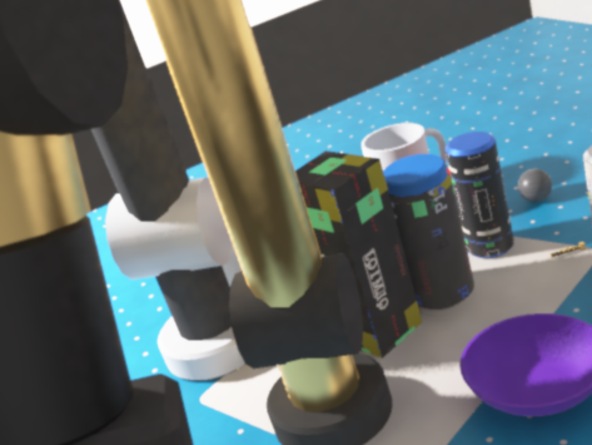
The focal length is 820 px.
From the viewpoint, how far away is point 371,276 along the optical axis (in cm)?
76.8

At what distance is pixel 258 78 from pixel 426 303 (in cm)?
35.1

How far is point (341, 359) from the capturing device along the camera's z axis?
69.2cm

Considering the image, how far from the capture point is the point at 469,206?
2.864 ft

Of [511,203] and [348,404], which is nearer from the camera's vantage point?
[348,404]

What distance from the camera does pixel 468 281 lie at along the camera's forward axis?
83.7cm

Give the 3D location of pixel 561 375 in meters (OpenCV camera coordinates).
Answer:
(0.230, 0.132, 0.702)

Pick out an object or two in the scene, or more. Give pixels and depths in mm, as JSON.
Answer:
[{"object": "jar", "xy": [429, 230], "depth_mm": 794}, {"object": "ball", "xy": [535, 184], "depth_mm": 957}, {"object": "can", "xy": [479, 194], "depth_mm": 862}]

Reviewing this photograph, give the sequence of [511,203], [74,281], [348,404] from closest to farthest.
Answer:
1. [74,281]
2. [348,404]
3. [511,203]

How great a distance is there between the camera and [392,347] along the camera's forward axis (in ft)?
2.646

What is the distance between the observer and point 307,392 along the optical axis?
69.6cm

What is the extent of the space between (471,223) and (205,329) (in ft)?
1.005

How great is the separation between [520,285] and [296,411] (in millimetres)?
284

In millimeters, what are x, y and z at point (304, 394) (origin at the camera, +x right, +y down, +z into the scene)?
(8, 147, 697)

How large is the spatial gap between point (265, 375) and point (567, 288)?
0.316 meters

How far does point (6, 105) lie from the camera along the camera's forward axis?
0.806 ft

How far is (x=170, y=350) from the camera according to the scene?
857 millimetres
